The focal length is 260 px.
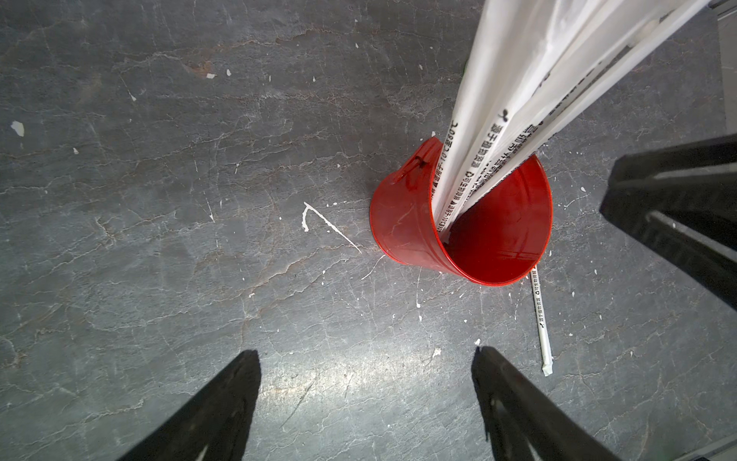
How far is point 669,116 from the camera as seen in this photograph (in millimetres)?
419

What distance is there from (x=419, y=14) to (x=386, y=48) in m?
0.059

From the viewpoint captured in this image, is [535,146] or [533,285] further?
[533,285]

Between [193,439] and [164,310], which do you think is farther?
[164,310]

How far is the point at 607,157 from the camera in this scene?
0.367 meters

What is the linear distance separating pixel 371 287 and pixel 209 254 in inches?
5.66

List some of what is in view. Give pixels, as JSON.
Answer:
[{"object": "can", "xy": [458, 223]}]

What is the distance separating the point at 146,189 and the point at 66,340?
0.366 feet

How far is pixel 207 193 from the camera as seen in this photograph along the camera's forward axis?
0.214 metres

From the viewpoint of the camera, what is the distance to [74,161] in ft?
0.620

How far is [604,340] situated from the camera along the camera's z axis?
345 mm

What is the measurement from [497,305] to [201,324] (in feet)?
0.971

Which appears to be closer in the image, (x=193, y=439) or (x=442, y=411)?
(x=193, y=439)

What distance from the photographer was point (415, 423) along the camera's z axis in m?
0.258

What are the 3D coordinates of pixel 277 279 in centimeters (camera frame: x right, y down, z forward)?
(-7.9, 4.9, 22.6)

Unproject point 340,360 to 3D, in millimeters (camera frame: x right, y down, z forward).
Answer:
(-25, 121, 239)

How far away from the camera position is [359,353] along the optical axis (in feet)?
0.802

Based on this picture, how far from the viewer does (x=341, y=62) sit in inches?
10.03
